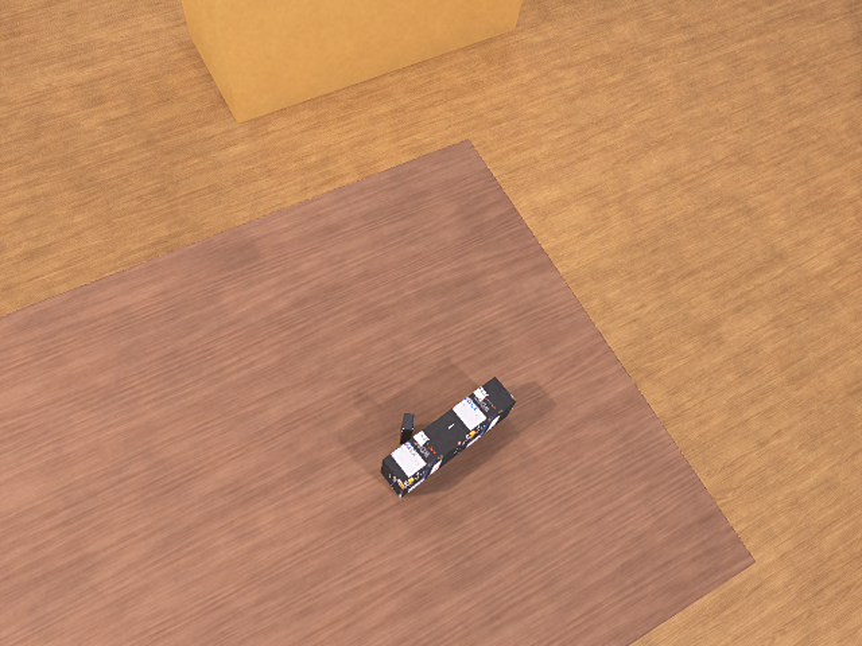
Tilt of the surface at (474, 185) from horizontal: 0°
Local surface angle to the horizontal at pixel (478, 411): 0°
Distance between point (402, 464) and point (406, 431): 0.03 m
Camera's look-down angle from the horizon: 64°
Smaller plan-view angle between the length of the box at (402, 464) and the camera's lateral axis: 39°
